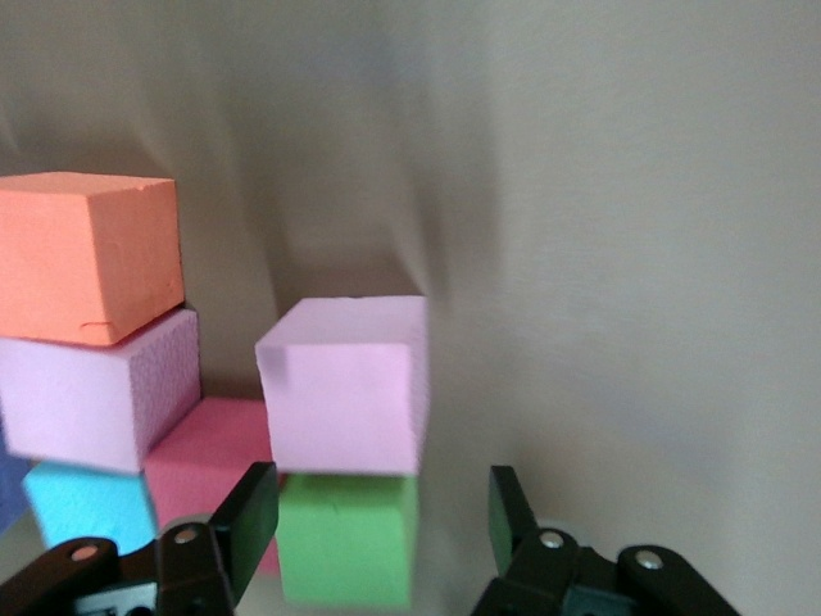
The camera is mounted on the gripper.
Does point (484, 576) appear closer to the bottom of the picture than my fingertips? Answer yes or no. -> Yes.
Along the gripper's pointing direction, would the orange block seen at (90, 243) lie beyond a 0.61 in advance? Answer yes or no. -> Yes.
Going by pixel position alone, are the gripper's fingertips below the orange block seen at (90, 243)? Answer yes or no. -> Yes.
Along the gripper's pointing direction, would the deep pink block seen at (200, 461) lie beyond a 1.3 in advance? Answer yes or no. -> Yes.
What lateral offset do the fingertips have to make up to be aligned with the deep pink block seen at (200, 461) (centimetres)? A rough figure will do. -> 9 cm to the left, approximately.
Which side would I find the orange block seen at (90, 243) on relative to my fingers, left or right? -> For the orange block seen at (90, 243), it's left.
